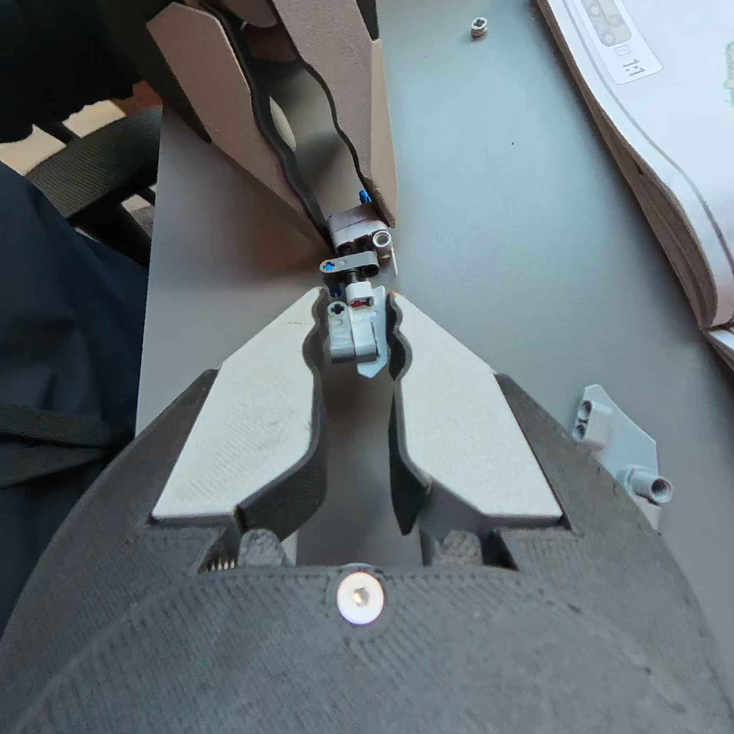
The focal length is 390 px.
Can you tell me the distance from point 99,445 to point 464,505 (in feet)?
0.779

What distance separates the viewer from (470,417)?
0.084 metres

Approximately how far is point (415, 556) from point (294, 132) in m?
0.206

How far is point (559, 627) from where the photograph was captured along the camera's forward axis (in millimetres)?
51

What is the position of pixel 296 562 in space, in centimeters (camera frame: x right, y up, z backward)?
(-2.7, -7.3, -15.4)

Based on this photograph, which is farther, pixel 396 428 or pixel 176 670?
pixel 396 428

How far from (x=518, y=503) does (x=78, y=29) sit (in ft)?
1.178

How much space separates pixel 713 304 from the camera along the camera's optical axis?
121 mm

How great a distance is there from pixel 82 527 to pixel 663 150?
0.623 ft

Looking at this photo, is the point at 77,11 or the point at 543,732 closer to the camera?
the point at 543,732

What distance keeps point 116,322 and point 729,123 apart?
32.8cm

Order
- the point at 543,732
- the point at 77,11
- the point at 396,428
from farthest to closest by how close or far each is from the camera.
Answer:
1. the point at 77,11
2. the point at 396,428
3. the point at 543,732

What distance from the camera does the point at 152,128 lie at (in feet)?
1.131

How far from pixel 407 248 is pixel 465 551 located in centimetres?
13.1

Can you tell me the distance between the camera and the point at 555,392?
13.9 cm

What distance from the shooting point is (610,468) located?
129 mm

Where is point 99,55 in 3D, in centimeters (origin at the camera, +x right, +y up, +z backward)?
(-18.3, 21.5, -24.2)

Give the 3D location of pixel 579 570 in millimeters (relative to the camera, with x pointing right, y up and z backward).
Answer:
(31, -29, -60)

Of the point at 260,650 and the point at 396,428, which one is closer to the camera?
the point at 260,650

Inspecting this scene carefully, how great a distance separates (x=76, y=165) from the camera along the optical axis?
14.29 inches

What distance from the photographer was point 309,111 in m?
0.194

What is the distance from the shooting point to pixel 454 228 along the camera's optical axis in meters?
0.161

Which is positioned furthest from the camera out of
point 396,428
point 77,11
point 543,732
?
point 77,11
